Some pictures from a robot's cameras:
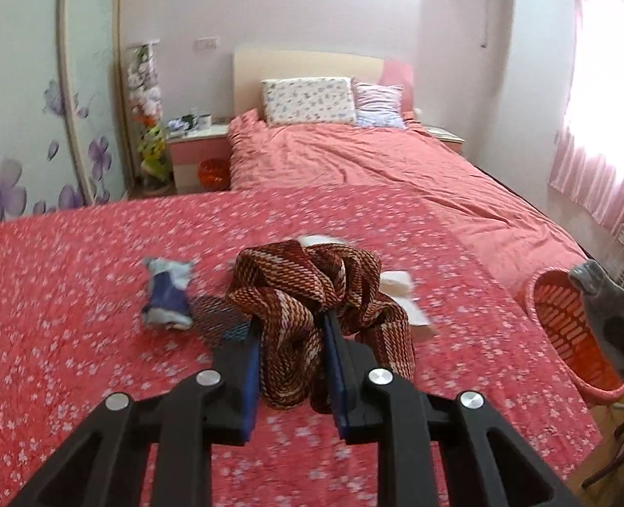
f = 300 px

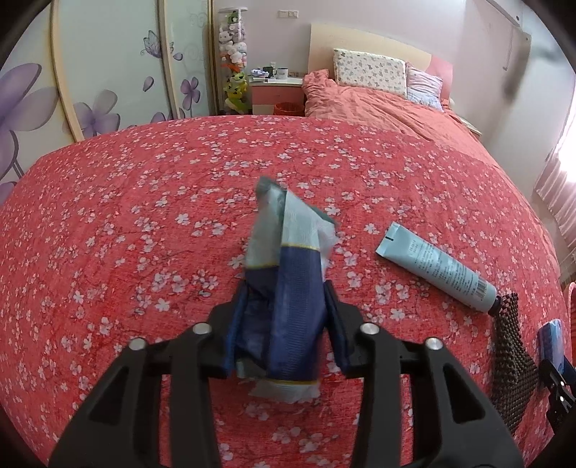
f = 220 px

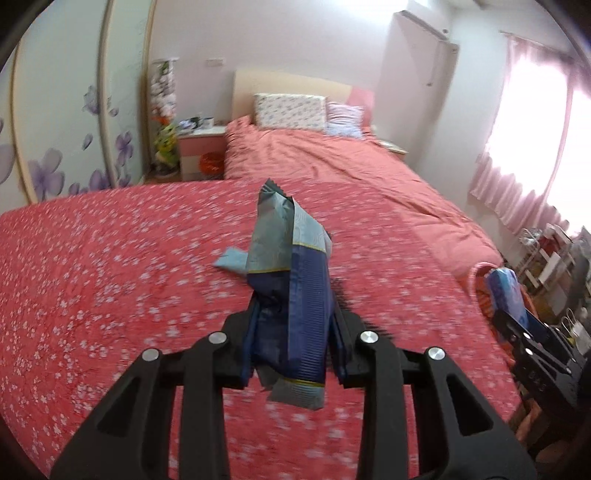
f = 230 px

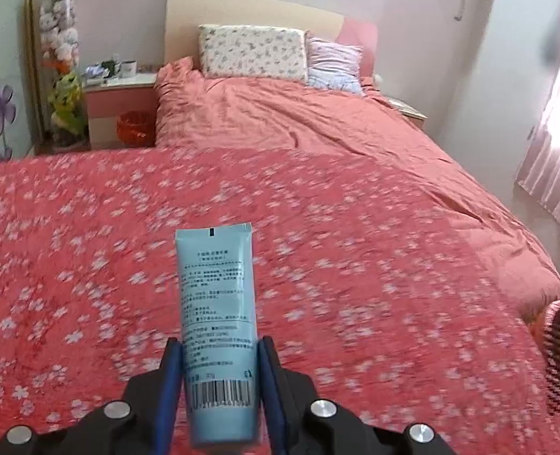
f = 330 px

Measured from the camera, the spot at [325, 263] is 26.7 centimeters away.
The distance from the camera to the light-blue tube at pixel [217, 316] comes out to 11.1 centimeters.
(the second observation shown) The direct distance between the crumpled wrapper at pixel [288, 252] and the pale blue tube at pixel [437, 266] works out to 10.7 centimeters.
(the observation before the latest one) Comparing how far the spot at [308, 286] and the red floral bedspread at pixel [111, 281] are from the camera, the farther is the red floral bedspread at pixel [111, 281].
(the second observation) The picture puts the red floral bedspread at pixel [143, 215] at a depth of 15.9 centimeters.
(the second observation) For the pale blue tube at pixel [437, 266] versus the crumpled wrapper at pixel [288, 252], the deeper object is the pale blue tube.
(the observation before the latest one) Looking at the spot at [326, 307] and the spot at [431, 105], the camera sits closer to the spot at [326, 307].
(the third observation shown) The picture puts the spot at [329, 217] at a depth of 39.2 centimeters.
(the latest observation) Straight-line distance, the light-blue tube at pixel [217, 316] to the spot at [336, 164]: 35.8 centimeters.
